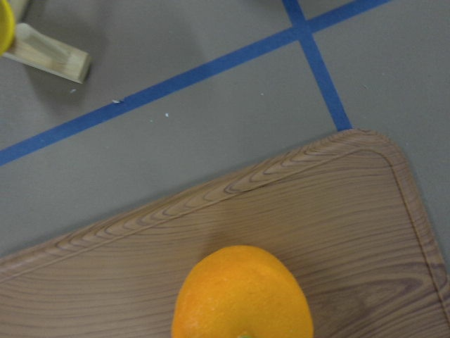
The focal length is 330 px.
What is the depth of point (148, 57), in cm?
22.5
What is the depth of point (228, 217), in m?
0.208
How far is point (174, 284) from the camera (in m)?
0.208
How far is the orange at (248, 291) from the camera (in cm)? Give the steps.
Real size ~ 6.3 cm
Endpoints: (179, 291), (301, 291)
Apparent size = 301 - 179 = 122 px
Depth = focal length * real size / apparent size = 330 * 6.3 / 122 = 17.0 cm
